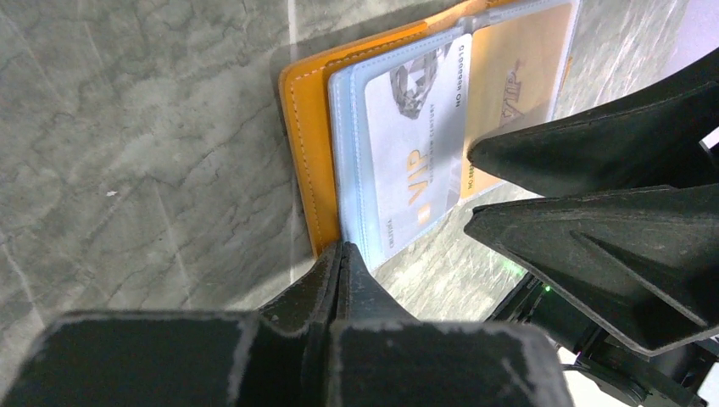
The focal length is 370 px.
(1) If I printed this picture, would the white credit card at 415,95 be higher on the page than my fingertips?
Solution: yes
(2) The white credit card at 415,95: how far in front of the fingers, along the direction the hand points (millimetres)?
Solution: 36
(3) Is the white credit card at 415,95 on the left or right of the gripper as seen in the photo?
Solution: right
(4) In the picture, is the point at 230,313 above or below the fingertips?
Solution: below
